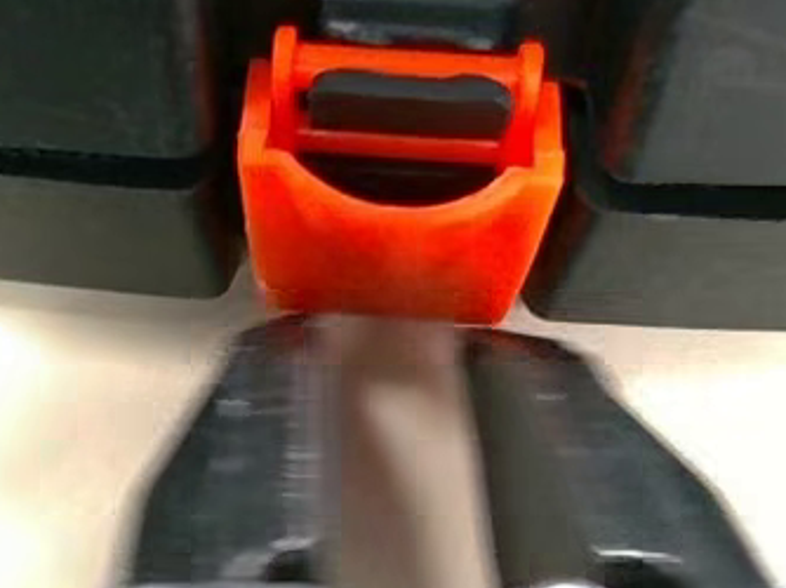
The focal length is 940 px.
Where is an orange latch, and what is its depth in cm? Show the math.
Pixel: (337, 245)
Edge pixels: (239, 165), (561, 187)
Span in the image = sqrt((561 - 239)**2 + (187 - 165)**2) = 323 px
True span ~ 2.6 cm
Depth = focal length * true span / span in the image = 940 * 2.6 / 323 = 7.6 cm
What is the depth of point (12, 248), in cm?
10.0
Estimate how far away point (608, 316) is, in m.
0.099
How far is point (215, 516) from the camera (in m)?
0.066
